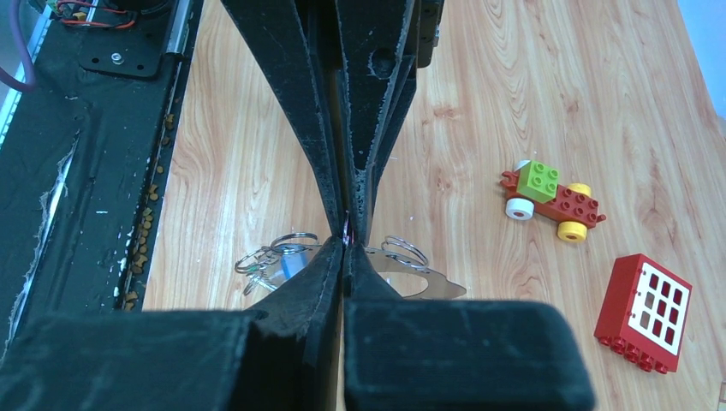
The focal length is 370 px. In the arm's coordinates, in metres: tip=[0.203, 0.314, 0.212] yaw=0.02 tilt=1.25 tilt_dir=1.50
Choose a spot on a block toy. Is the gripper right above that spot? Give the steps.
Block toy: pixel (641, 321)
Where the gripper would land: (301, 299)
Offset right in the image ≈ 0.325 m
Offset up in the image ≈ -0.019 m
Image right, in the arm's axes = (cos(yaw), sin(yaw)) = (cos(0.02), sin(0.02)) = (1.000, 0.020)
Image up, in the arm's axes = (-sin(yaw), cos(yaw)) = (-0.020, 1.000)
Move = offset right × image right + offset up × image up = 0.325 × (1.000, 0.020) + (-0.019) × (-0.020, 1.000) = (0.325, -0.012) m
Goal = tip + move = (0.203, 0.314) + (0.325, -0.012) = (0.528, 0.302) m
Distance to move = √(0.325² + (-0.012)²) = 0.325 m
Lined up (within 0.02 m)? 0.325 ≥ 0.02, so no
